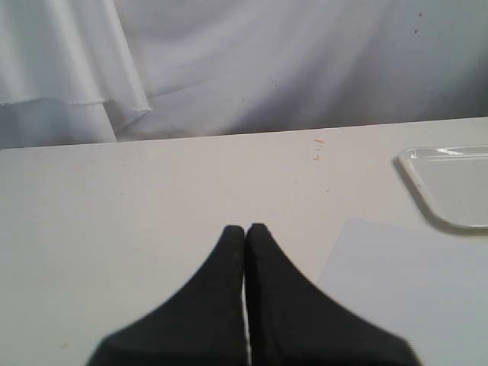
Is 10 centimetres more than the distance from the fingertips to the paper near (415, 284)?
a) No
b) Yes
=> a
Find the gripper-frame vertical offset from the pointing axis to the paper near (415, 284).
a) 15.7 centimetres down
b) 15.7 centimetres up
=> a
